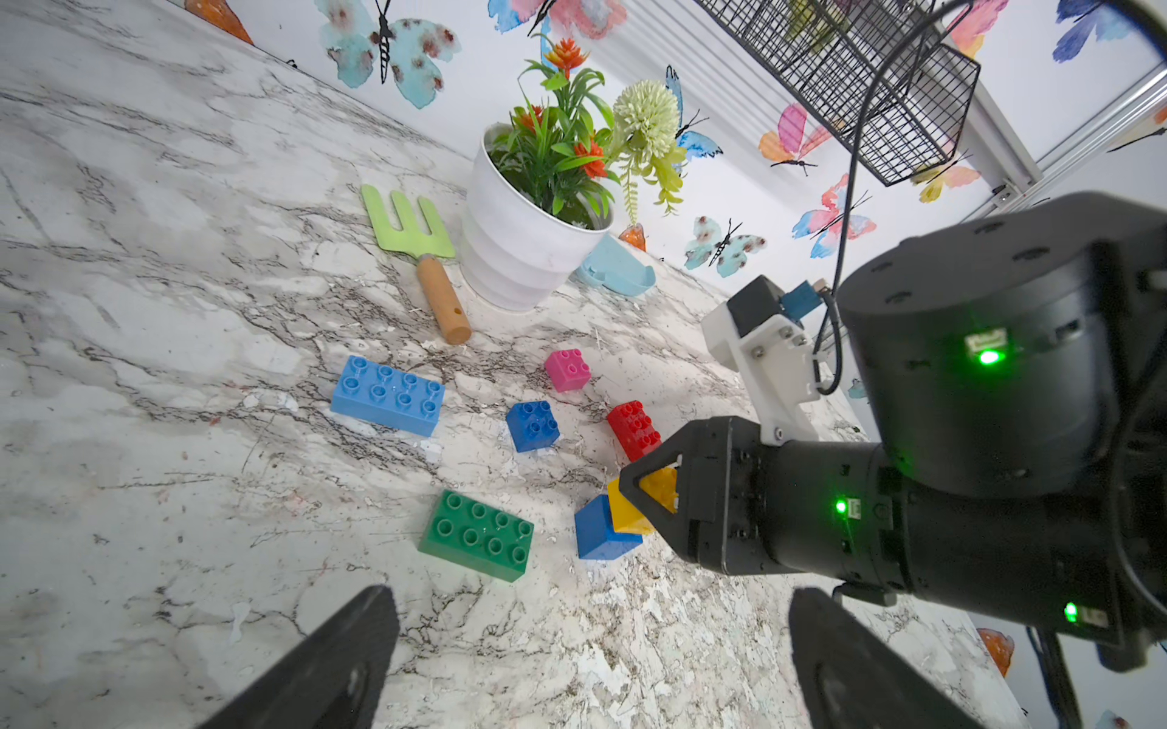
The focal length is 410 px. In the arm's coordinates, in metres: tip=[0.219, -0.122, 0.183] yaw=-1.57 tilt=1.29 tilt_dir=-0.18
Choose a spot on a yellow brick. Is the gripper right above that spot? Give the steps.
Yellow brick: pixel (629, 522)
Where the gripper would land: (402, 704)
Gap right in the image: about 0.101 m
Gap up in the image: about 0.088 m
Image right, in the arm's axes = (cos(yaw), sin(yaw)) = (cos(-1.57), sin(-1.57)) = (0.001, -1.000)
Image up, in the arm's axes = (-sin(yaw), cos(yaw)) = (1.000, 0.001)
Move = gap right * image right + gap up * image up = 0.101 * (0.001, -1.000) + 0.088 * (1.000, 0.001) = (0.088, -0.101) m
Target = tip + move = (0.219, -0.122) + (0.088, -0.101) = (0.307, -0.223) m
Length of the move = sqrt(0.088^2 + (-0.101)^2) = 0.134 m
Lined up (within 0.02 m)? 0.134 >= 0.02, so no
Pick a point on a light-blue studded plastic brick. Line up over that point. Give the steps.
Light-blue studded plastic brick: pixel (383, 396)
Where the gripper would land: (402, 704)
Gap right in the image: about -0.062 m
Gap up in the image: about 0.141 m
Image right, in the arm's axes = (cos(yaw), sin(yaw)) = (cos(-1.57), sin(-1.57)) = (0.001, -1.000)
Image up, in the arm's axes = (-sin(yaw), cos(yaw)) = (1.000, 0.001)
Move = gap right * image right + gap up * image up = -0.062 * (0.001, -1.000) + 0.141 * (1.000, 0.001) = (0.141, 0.062) m
Target = tip + move = (0.219, -0.122) + (0.141, 0.062) = (0.360, -0.060) m
Length of the move = sqrt(0.141^2 + 0.062^2) = 0.154 m
Lined up to begin with (within 0.02 m)? 0.154 >= 0.02, so no
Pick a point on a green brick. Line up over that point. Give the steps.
Green brick: pixel (480, 537)
Where the gripper would land: (402, 704)
Gap right in the image: about 0.019 m
Gap up in the image: about 0.075 m
Image right, in the arm's axes = (cos(yaw), sin(yaw)) = (cos(-1.57), sin(-1.57)) = (0.001, -1.000)
Image up, in the arm's axes = (-sin(yaw), cos(yaw)) = (1.000, 0.001)
Move = gap right * image right + gap up * image up = 0.019 * (0.001, -1.000) + 0.075 * (1.000, 0.001) = (0.075, -0.019) m
Target = tip + move = (0.219, -0.122) + (0.075, -0.019) = (0.294, -0.141) m
Length of the move = sqrt(0.075^2 + (-0.019)^2) = 0.077 m
Lined up to begin with (within 0.02 m)? 0.077 >= 0.02, so no
